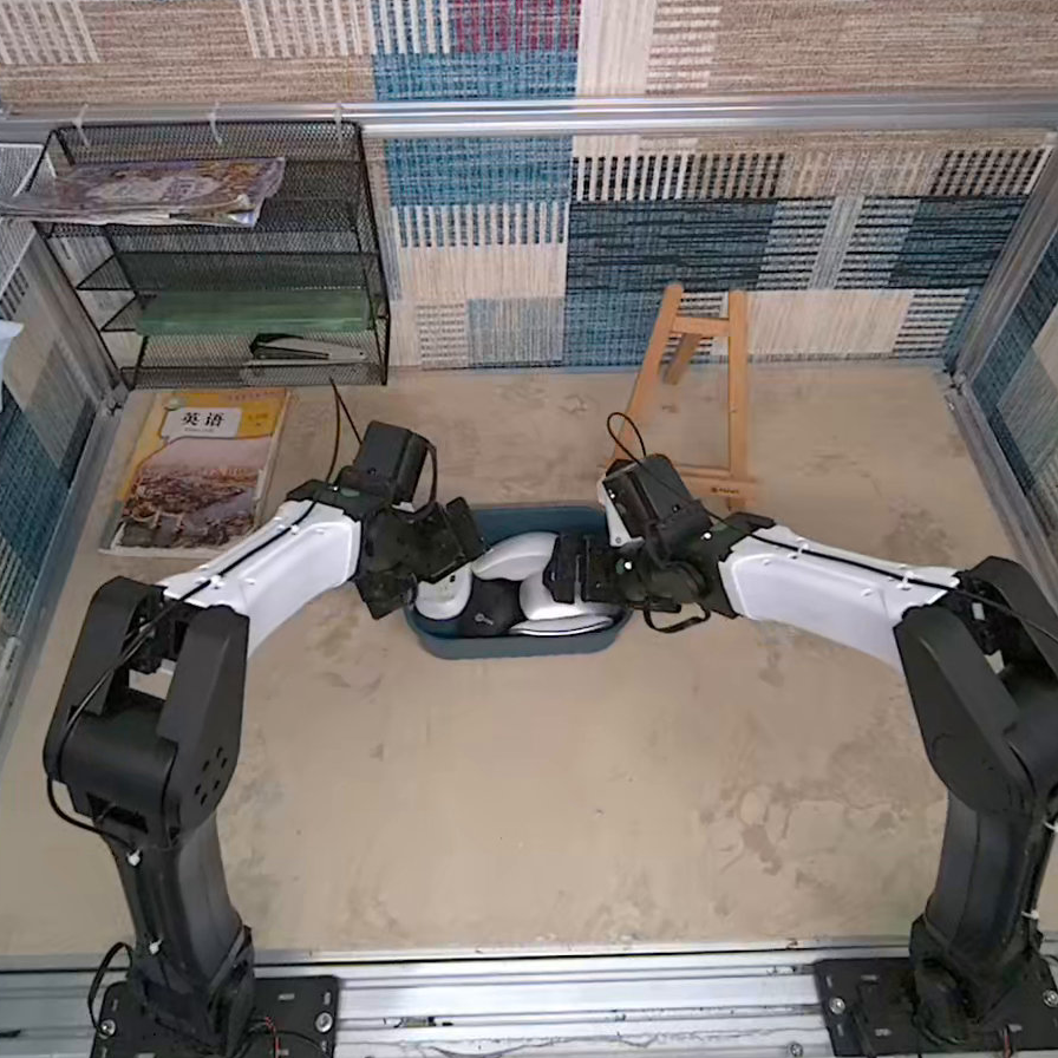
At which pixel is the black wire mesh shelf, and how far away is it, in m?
(268, 300), 1.132 m
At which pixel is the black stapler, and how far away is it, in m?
(269, 345), 1.105 m
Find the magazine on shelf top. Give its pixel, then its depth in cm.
(128, 193), 88.4 cm
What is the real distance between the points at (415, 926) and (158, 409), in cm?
72.2
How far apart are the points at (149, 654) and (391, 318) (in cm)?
70.7
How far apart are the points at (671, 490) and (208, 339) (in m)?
0.719
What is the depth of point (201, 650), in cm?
49.9
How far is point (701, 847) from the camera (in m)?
0.843
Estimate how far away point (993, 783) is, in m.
0.503
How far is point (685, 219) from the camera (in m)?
1.087
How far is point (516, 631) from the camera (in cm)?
93.7
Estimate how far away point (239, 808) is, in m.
0.868
